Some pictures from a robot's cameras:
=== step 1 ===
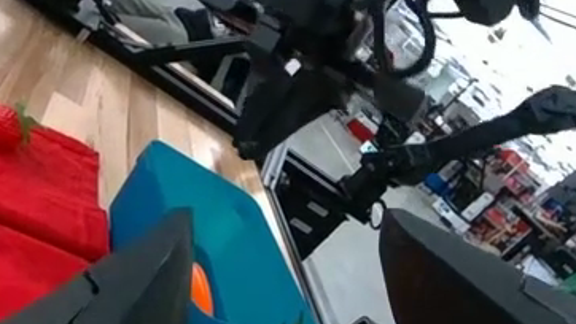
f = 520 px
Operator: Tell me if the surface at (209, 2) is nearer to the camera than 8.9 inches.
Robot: nope
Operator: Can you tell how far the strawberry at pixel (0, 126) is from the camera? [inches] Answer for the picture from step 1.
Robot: 14.5 inches
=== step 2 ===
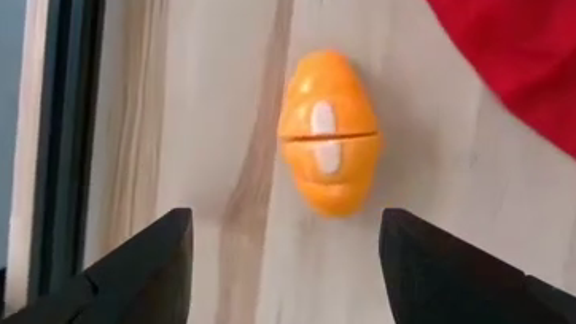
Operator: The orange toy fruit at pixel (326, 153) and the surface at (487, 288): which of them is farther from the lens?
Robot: the orange toy fruit at pixel (326, 153)
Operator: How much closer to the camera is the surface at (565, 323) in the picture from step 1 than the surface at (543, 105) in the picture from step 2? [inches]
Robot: 6.4 inches
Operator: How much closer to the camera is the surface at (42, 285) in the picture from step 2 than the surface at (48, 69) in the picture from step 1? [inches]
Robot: 11.1 inches
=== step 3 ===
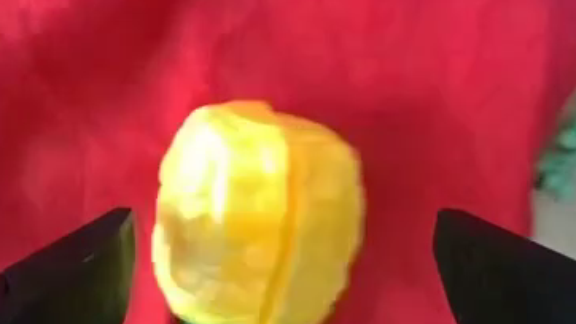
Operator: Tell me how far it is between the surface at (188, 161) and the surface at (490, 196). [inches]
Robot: 3.4 inches
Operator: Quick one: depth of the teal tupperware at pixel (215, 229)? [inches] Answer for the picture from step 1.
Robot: 19.1 inches
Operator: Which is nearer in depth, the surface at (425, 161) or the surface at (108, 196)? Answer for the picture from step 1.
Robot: the surface at (108, 196)
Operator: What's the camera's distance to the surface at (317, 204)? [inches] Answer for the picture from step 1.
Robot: 36.5 inches
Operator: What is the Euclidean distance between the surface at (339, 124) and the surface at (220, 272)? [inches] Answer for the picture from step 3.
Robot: 2.2 inches
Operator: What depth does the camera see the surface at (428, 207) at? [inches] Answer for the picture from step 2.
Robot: 9.6 inches
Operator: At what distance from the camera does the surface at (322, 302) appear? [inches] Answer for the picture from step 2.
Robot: 10.0 inches
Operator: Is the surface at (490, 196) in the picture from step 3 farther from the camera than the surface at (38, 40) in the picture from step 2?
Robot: nope
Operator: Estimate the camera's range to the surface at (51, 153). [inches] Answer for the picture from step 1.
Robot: 16.6 inches
